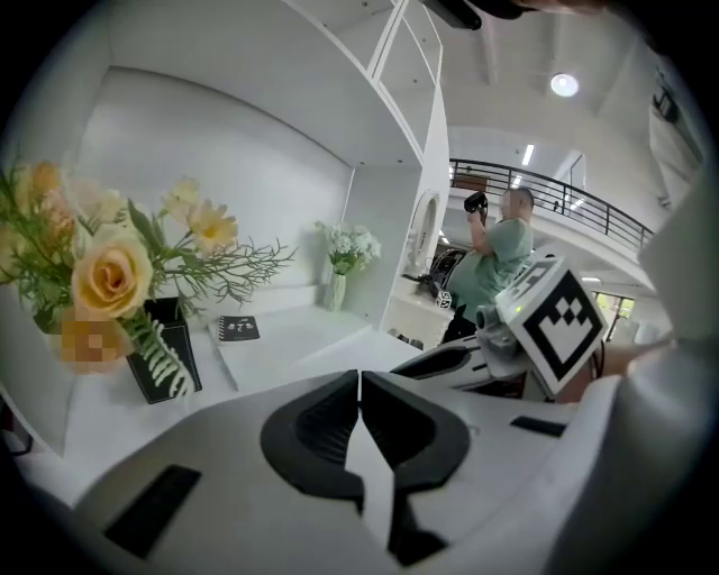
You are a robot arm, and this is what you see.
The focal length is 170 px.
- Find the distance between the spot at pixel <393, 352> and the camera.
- 43.4 centimetres.
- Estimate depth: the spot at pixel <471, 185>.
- 332.8 centimetres.
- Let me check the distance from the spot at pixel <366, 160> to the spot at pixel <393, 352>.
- 56.7 centimetres.
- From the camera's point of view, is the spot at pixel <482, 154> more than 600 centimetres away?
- No.
